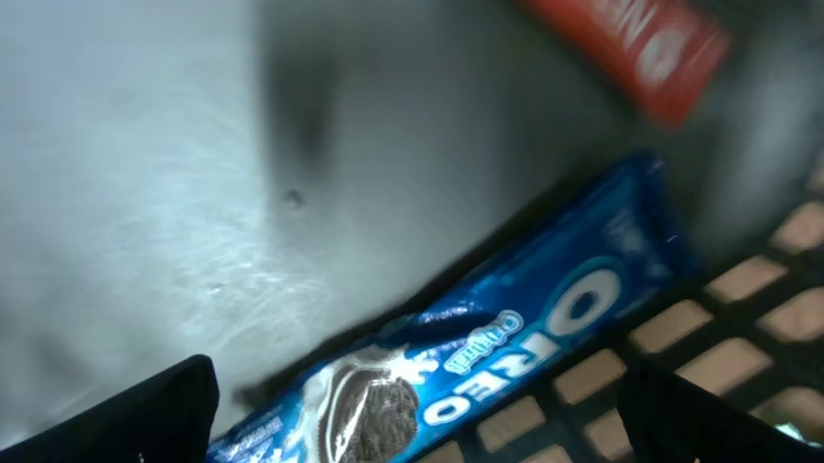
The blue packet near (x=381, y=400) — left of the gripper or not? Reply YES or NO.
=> YES.
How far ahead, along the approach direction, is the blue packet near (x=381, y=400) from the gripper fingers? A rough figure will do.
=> Close to 4 centimeters.
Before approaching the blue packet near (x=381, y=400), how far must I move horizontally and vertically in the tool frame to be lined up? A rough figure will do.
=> Shift 1 centimeter to the left and 5 centimeters down.
